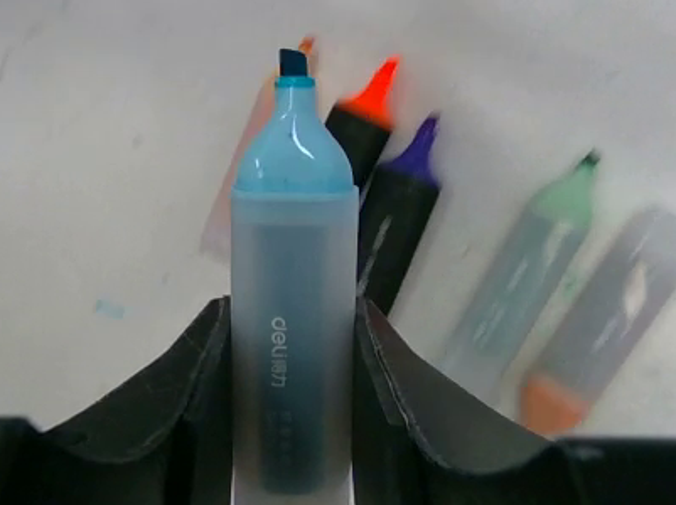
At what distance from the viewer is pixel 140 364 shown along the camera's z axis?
29.6 centimetres

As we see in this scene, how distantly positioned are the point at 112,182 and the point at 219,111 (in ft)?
0.208

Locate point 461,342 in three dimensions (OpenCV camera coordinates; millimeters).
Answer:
(45, 33, 253)

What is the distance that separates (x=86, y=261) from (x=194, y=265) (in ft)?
0.188

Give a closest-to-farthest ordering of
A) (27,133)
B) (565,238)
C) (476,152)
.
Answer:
(565,238)
(476,152)
(27,133)

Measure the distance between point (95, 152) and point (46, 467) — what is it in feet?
0.992

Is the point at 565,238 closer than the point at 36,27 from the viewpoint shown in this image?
Yes

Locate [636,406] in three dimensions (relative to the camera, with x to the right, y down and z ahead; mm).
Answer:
(106, 54, 245)

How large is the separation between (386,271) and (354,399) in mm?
143

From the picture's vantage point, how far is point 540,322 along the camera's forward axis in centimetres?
25.4

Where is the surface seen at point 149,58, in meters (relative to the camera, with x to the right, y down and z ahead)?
(-0.093, -0.096, 0.315)

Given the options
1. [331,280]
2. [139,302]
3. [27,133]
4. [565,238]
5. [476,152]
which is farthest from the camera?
[27,133]

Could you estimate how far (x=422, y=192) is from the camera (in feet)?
0.848

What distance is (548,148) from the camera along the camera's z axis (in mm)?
262

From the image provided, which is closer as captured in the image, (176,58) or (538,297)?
(538,297)

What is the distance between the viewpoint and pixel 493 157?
0.878 ft

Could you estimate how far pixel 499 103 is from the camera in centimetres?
27.0

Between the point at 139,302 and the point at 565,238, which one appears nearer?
the point at 565,238

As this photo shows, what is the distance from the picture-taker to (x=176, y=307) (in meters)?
0.295

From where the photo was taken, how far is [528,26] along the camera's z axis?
0.270 meters

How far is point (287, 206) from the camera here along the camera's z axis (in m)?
0.136

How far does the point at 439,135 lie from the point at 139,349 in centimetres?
16.2

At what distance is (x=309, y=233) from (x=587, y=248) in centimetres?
15.3
